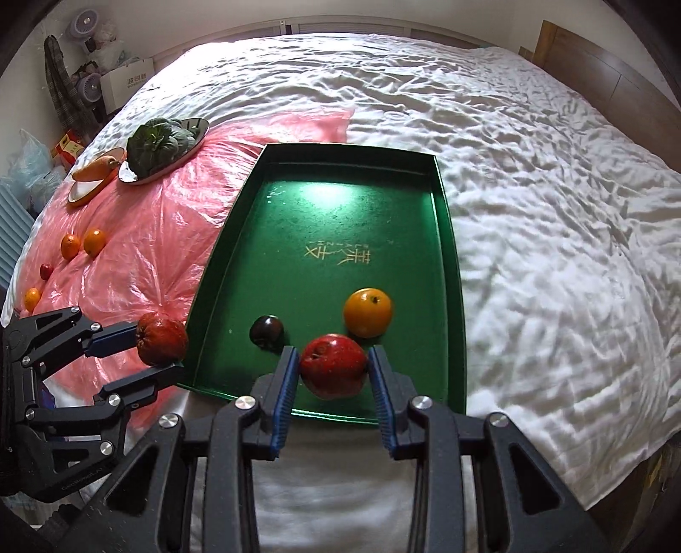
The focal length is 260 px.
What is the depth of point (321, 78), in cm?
43.0
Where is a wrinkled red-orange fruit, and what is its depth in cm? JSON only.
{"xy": [161, 339], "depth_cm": 11.9}
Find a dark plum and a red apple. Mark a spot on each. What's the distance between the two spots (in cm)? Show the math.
Dark plum: pixel (267, 332), depth ≈ 19.6 cm
Red apple: pixel (333, 365), depth ≈ 11.1 cm
Gap across the image ≈ 5.1 cm
Depth gap = 19.6 - 11.1 = 8.5 cm
Total distance = sqrt(gap across the image^2 + depth gap^2) = sqrt(5.1^2 + 8.5^2) = 9.9 cm
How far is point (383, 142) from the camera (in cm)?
33.0
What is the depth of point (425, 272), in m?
0.240
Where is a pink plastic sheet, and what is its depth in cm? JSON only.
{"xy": [140, 237], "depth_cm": 25.6}
